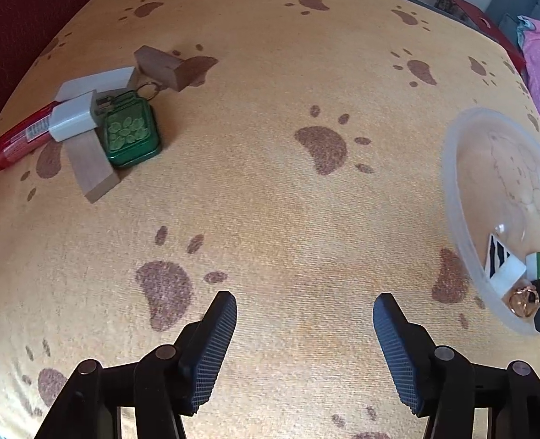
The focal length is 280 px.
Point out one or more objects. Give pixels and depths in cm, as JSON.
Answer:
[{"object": "paw-print cloth", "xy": [257, 73], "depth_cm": 23.3}]

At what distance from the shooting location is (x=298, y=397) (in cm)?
15.3

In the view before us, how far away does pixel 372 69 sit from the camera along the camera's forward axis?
0.814 ft

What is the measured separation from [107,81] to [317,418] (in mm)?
317

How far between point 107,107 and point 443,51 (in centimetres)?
40.4

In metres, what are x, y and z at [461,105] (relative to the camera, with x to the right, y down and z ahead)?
(0.214, -0.133, 0.248)

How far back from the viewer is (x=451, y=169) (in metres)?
0.18

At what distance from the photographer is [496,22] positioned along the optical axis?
2.826ft

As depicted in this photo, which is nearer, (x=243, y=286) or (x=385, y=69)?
(x=243, y=286)

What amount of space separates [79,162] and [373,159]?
23.2cm

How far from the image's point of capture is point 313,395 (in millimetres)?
154

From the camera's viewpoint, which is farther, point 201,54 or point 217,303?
point 201,54

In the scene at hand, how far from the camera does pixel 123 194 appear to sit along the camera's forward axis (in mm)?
189

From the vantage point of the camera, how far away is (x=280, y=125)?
0.705ft

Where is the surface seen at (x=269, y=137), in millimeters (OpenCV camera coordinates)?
(-1, -63, 211)

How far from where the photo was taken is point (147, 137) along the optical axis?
0.602ft

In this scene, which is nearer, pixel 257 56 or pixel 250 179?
pixel 250 179

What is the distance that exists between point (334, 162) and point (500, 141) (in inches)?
8.83
